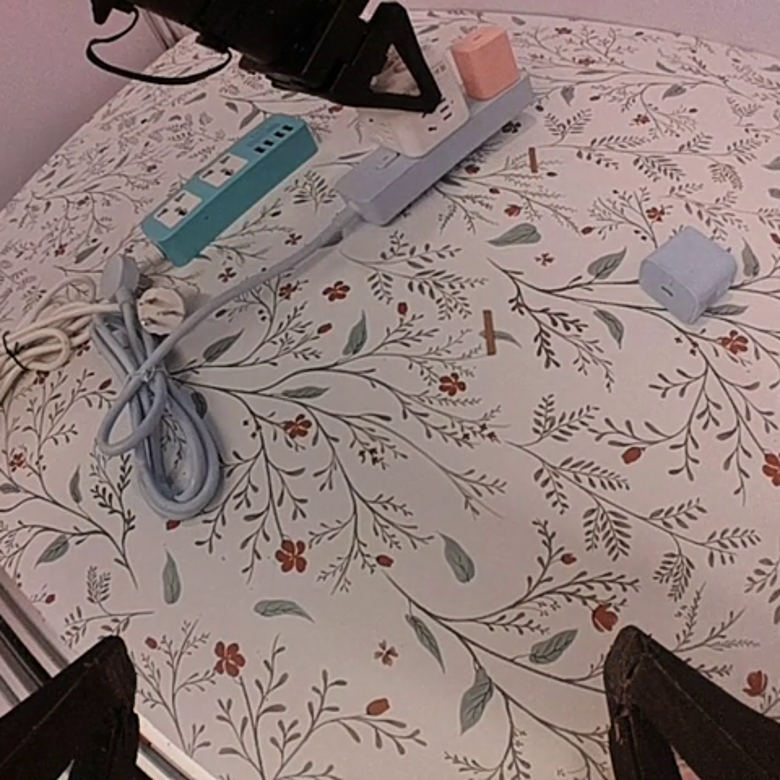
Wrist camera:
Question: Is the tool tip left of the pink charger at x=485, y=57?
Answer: Yep.

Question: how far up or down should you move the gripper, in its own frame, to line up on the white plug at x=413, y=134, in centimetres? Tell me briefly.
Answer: It's 9.6cm up.

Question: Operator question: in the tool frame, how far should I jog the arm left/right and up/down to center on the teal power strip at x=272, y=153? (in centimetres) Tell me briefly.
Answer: Move the gripper 7.3cm left and 8.4cm up.

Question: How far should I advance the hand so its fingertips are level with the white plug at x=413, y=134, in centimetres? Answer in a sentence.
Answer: The approach depth from the fingertips to the white plug at x=413, y=134 is about 30.2cm.

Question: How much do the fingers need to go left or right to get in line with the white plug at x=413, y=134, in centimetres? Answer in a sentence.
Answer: To be in line with the white plug at x=413, y=134, the fingertips should slide 3.3cm right.

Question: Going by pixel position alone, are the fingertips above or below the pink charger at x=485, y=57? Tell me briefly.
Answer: In the 2D image, the fingertips are below the pink charger at x=485, y=57.

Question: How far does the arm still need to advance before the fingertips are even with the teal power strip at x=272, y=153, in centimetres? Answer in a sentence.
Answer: Only counting the approach direction, the teal power strip at x=272, y=153 is forward of the fingertip plane by 39.5cm.

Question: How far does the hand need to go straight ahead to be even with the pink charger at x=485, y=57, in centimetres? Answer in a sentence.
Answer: Looking down the gripper's axis, the fingertips are behind the pink charger at x=485, y=57 by 33.5cm.

